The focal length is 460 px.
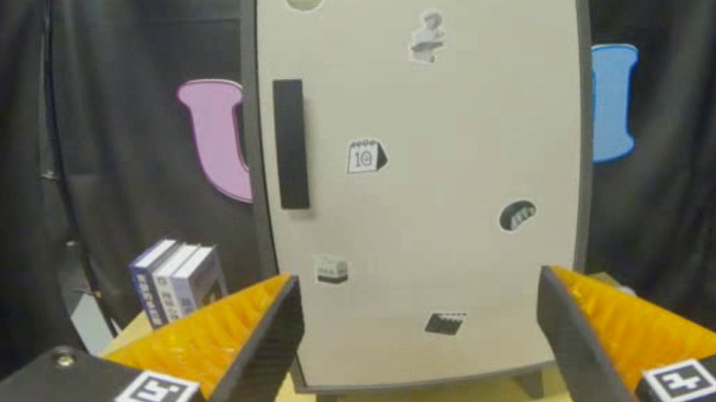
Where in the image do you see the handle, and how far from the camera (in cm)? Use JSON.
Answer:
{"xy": [289, 143], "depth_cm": 46.0}

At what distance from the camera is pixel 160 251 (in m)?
0.729

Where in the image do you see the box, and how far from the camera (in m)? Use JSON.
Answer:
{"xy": [175, 278], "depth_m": 0.722}

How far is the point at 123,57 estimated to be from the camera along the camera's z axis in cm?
84.7

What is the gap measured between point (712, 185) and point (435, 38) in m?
0.981

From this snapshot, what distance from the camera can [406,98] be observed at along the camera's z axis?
0.449 meters

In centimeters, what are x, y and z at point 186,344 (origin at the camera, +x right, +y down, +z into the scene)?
(-4.8, 4.8, 11.6)

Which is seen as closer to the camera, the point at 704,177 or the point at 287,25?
the point at 287,25

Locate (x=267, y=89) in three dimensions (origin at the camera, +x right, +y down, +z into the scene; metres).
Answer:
(-0.095, -0.127, 0.449)

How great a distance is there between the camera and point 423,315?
545 millimetres

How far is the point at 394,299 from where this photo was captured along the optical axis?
0.537 m

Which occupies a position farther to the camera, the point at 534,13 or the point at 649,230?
the point at 649,230

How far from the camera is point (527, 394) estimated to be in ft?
2.103

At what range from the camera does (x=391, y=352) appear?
57.1 cm

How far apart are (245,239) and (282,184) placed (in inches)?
21.25

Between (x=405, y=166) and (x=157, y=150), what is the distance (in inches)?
25.83

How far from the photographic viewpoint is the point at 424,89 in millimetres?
446

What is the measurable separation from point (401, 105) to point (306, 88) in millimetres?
99
